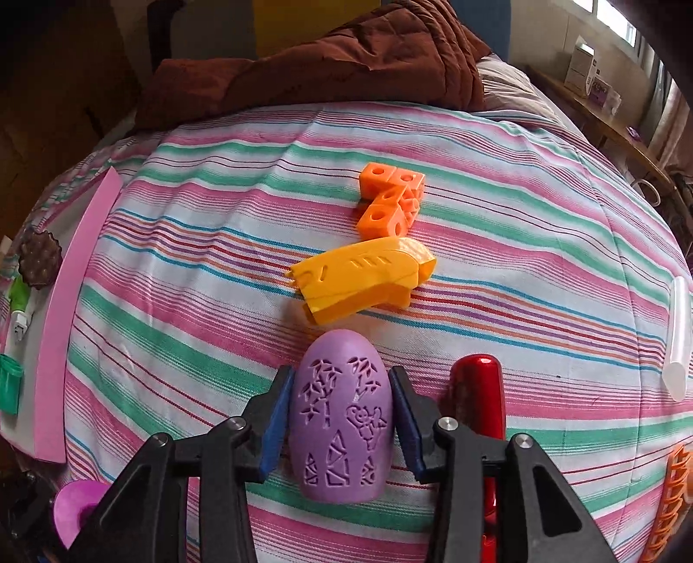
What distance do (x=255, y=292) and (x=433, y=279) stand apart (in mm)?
99

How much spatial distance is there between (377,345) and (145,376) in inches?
5.23

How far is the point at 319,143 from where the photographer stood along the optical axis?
0.202m

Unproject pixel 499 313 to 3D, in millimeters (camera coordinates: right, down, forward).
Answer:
(88, 6, 129)

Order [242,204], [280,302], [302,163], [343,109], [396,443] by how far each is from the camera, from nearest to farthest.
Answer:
[396,443], [280,302], [242,204], [302,163], [343,109]

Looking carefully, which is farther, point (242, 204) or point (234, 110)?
point (234, 110)

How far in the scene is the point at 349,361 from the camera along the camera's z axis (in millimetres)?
101

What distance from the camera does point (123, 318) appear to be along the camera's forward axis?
0.442ft

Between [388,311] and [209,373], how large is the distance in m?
0.098

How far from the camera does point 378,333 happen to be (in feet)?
0.423

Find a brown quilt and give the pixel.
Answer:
(346, 65)

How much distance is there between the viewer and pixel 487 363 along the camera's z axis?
9.9 centimetres

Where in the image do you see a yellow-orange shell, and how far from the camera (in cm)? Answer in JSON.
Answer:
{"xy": [364, 277], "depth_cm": 11.7}

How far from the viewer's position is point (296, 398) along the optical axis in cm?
9.8

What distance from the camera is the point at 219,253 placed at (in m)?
0.153

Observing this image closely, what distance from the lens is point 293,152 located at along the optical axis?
196 millimetres

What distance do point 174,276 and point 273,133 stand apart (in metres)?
0.168

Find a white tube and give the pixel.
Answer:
(678, 333)

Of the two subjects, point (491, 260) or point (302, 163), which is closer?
point (491, 260)

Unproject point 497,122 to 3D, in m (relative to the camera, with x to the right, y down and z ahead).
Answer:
(0.186, -0.214, 0.222)
